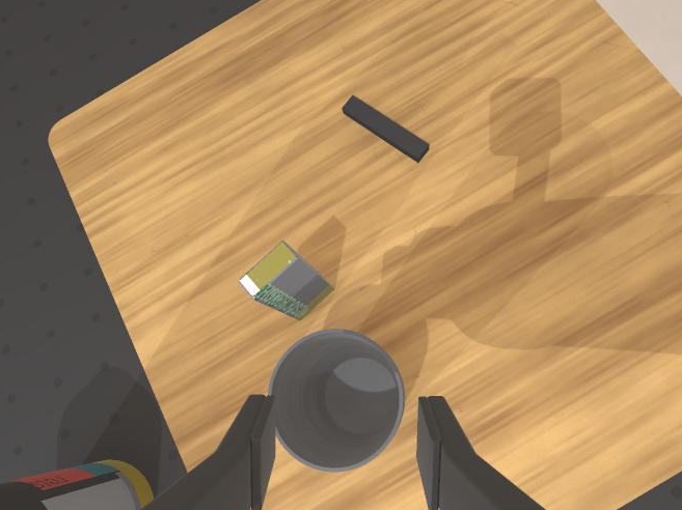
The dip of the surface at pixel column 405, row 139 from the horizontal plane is 0°.
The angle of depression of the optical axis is 73°.
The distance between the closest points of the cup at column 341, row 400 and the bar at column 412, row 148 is 0.123 m.
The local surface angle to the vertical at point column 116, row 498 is 0°.
